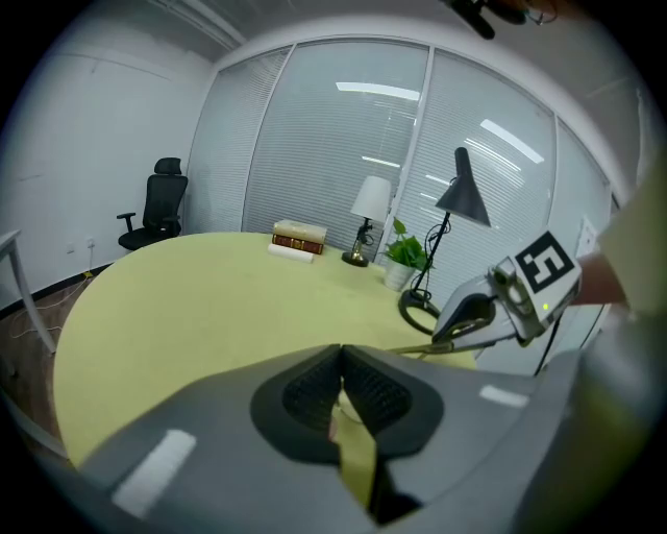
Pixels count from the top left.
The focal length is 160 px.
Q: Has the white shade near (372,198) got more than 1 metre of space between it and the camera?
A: no
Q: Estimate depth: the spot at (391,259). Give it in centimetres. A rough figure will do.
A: 52 centimetres from the camera.
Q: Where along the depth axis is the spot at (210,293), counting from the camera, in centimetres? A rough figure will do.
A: It's about 26 centimetres away.
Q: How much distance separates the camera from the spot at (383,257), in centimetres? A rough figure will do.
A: It's 97 centimetres away.
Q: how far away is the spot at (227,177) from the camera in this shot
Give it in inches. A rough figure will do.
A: The spot at (227,177) sits about 45 inches away.
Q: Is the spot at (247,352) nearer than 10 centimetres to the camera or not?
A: no
